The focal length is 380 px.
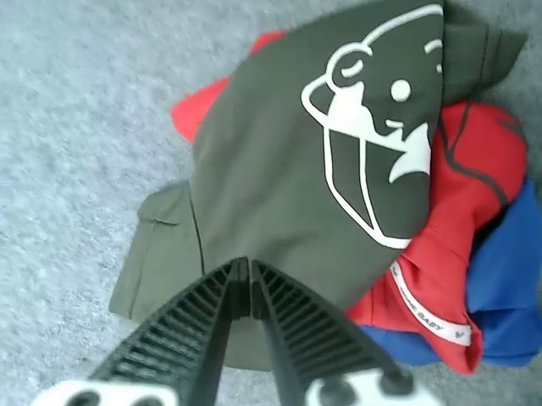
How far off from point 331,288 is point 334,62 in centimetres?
12.5

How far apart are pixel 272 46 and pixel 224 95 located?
0.132 feet

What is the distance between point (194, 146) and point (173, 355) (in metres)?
0.184

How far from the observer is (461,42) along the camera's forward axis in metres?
0.199

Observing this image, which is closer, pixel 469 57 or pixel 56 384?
pixel 469 57

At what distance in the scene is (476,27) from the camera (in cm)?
19.8

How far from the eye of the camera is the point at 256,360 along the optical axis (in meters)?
0.260

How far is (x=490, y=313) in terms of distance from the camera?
0.696ft

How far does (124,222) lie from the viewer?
0.991 feet

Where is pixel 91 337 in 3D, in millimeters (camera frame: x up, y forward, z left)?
(-109, 313, 145)

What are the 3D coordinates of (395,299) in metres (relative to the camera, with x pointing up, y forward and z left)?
(-0.057, 0.228, -0.075)

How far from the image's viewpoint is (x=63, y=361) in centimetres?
31.9

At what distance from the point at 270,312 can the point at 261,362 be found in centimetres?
17.6

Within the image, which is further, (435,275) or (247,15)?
(247,15)

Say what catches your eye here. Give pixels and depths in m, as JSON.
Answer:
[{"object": "grey shirt", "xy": [279, 169], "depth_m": 0.229}]

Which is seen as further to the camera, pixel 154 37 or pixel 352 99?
pixel 154 37

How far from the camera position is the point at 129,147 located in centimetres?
29.9

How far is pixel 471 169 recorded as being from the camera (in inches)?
7.35
